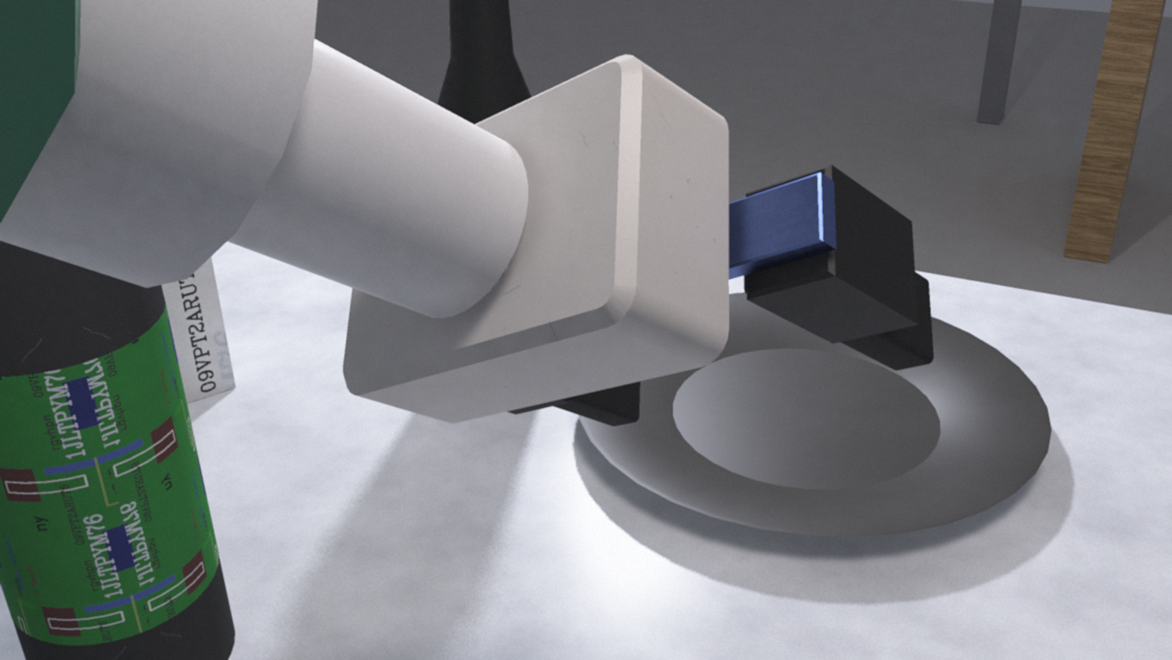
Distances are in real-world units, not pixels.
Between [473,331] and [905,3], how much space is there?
4.828 metres

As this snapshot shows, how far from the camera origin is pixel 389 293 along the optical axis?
23.1 centimetres

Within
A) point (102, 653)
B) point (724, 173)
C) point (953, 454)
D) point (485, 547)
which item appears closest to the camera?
point (724, 173)

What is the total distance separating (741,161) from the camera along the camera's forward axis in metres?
3.073

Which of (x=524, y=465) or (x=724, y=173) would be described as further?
(x=524, y=465)

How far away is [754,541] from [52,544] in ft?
0.940

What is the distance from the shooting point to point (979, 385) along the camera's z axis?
609mm

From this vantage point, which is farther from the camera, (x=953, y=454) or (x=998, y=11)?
(x=998, y=11)

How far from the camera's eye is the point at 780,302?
9.75 inches

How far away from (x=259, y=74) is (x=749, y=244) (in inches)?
4.25

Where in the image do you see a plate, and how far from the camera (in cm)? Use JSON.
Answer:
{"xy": [833, 432], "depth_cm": 58.5}

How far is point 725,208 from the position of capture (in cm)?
24.3

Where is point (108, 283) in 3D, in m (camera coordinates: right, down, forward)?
(-0.150, -0.015, 0.362)

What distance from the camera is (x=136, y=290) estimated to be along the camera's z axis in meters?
0.374

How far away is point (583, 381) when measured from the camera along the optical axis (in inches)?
9.83

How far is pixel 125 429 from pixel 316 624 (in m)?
0.134

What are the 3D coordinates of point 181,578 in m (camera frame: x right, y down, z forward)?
(-0.147, 0.090, 0.419)

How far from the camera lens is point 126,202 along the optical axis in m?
0.175
